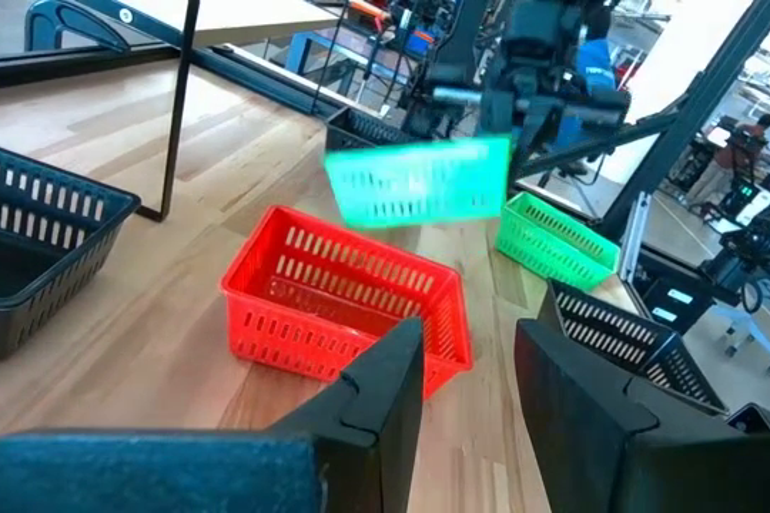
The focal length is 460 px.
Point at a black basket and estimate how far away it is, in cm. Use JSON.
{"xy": [642, 346], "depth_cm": 48.0}
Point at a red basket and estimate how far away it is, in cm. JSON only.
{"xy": [322, 287], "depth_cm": 37.2}
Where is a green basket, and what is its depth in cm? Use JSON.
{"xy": [543, 240], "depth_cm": 56.0}
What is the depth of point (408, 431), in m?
0.08
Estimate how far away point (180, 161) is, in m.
0.45
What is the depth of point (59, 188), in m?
0.28
